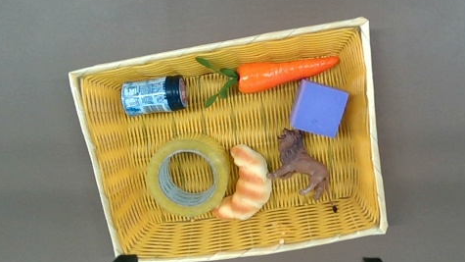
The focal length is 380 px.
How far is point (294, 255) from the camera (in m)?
0.598
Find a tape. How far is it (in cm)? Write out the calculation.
Location: (176, 200)
Edge pixels: (148, 186), (229, 166)
Span in the image = √((229 - 148)² + (186 - 166)²) = 83 px
True span ≈ 11.6 cm
Distance from the camera = focal length · true span / span in the image = 380 · 11.6 / 83 = 53.1 cm
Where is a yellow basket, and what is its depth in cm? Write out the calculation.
Location: (292, 222)
Edge pixels: (95, 175), (375, 124)
Span in the image = √((375 - 95)² + (175 - 124)²) = 285 px
True span ≈ 38.3 cm
Distance from the camera = focal length · true span / span in the image = 380 · 38.3 / 285 = 51.1 cm
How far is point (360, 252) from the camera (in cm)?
59.5
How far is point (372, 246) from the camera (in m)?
0.593
